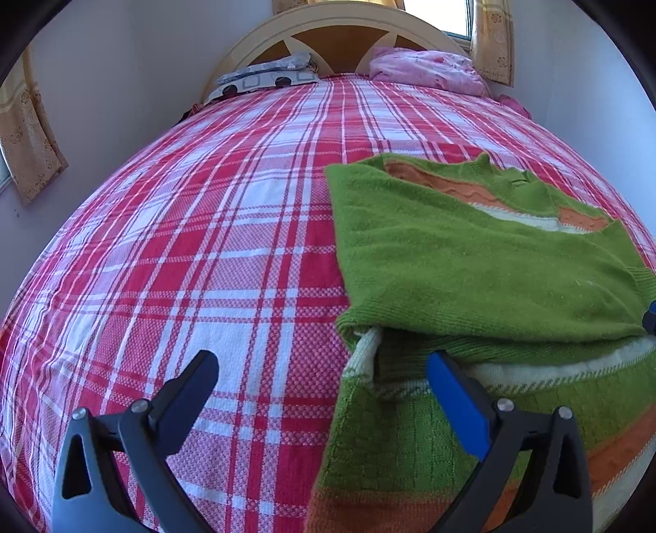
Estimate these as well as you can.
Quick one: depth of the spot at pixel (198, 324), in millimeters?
Around 139 mm.
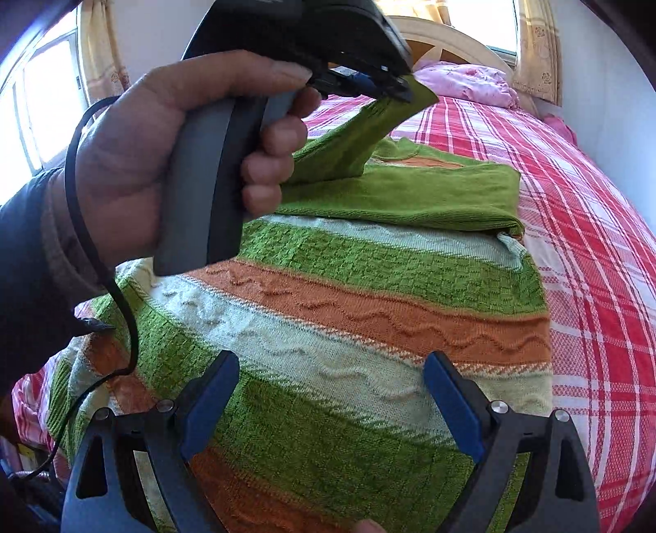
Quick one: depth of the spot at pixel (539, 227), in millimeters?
Around 179 mm.
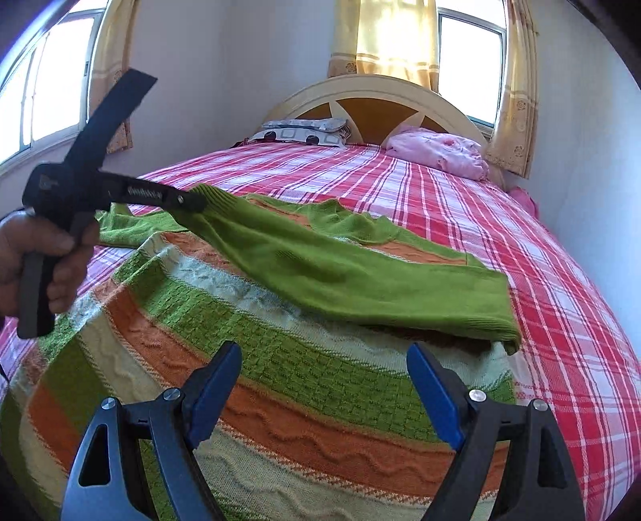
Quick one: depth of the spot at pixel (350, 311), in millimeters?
Around 178 mm.
